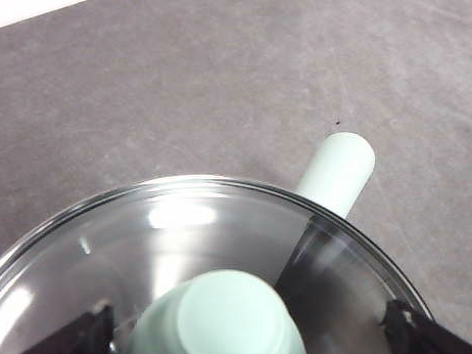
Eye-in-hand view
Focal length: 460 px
The lateral move that lines the hand up with the lid seen at (121, 248) is 4.8 centimetres left.
The lid seen at (121, 248) has a depth from the camera of 17.1 centimetres.
